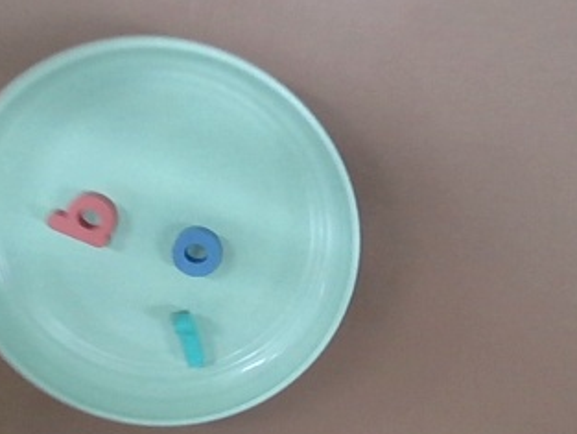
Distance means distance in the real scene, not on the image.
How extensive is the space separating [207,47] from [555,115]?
17.0cm

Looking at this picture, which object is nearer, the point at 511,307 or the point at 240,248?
the point at 240,248

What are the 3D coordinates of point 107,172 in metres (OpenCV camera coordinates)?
(-0.090, -0.022, 0.348)

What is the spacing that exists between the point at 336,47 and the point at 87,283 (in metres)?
0.17

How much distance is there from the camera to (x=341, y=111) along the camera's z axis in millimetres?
350

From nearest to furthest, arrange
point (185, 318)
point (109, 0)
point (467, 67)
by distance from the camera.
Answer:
point (109, 0) < point (467, 67) < point (185, 318)

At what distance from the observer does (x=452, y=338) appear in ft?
1.29

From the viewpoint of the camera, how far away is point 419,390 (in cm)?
40.1

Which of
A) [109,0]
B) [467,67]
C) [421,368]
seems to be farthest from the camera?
[421,368]

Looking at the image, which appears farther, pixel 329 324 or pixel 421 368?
pixel 421 368

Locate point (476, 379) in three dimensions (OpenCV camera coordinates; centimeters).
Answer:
(10.0, 8.8, 40.1)

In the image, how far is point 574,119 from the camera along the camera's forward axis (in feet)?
1.17

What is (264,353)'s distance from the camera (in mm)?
374

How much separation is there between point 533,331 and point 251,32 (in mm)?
214

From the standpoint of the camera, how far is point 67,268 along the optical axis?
14.26 inches

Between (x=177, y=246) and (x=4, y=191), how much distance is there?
0.09 metres

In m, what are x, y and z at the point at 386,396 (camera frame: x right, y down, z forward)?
(0.052, 0.098, 0.401)

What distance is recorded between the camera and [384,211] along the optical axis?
0.37m

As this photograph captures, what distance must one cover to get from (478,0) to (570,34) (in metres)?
0.05

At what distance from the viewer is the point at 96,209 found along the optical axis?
0.35m

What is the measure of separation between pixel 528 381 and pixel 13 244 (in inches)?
11.12

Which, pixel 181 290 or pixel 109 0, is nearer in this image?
pixel 109 0

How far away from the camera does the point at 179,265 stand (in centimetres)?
36.0
